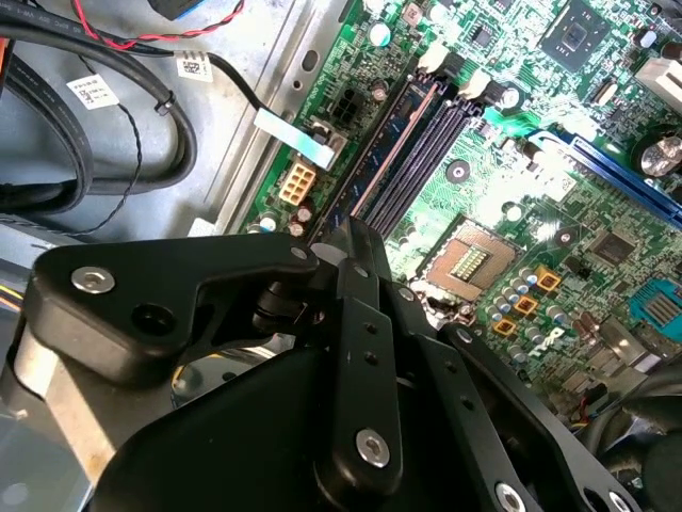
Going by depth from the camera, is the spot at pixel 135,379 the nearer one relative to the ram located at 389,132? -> yes
